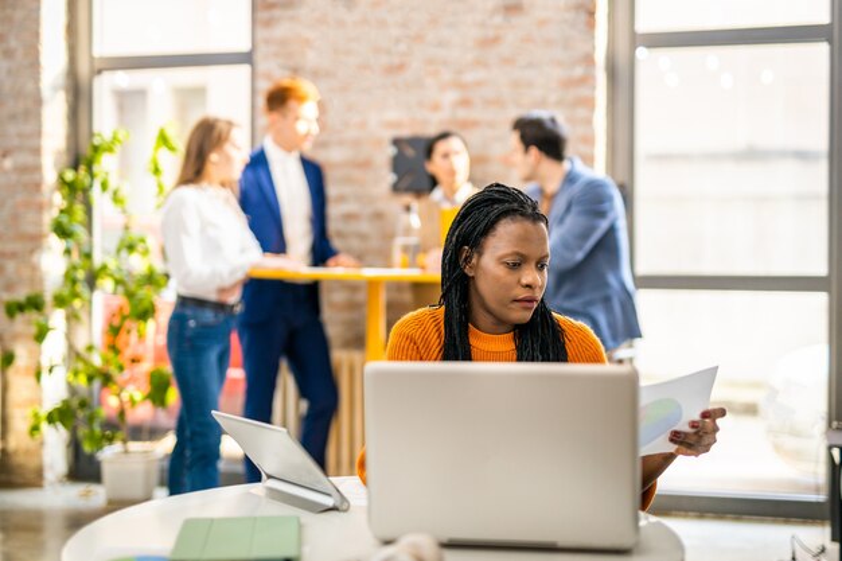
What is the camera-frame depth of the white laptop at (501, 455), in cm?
141.1
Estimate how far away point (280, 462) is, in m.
1.81
